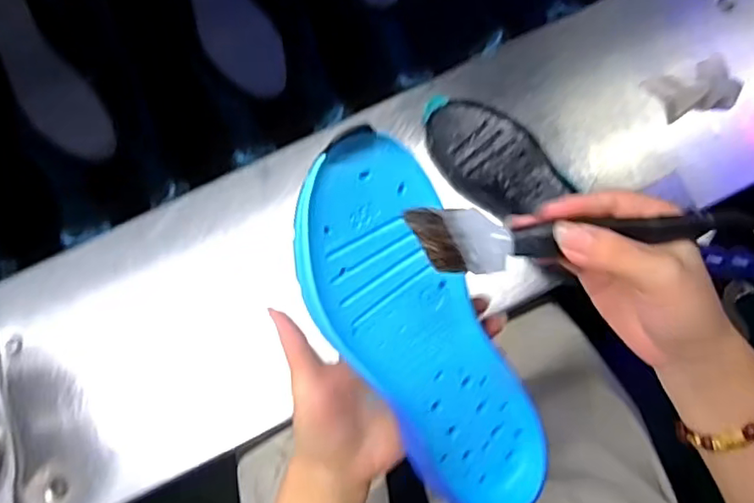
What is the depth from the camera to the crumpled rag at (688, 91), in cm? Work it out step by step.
Edge pixels: (663, 111), (743, 82)
Actual size across the line of sight ≈ 8.3 cm
Apparent size = √((743 − 663)² + (111 − 82)²) = 85 px
Focal length ≈ 590 px
Depth = focal length × actual size / apparent size = 590 × 8.3 / 85 = 57.6 cm
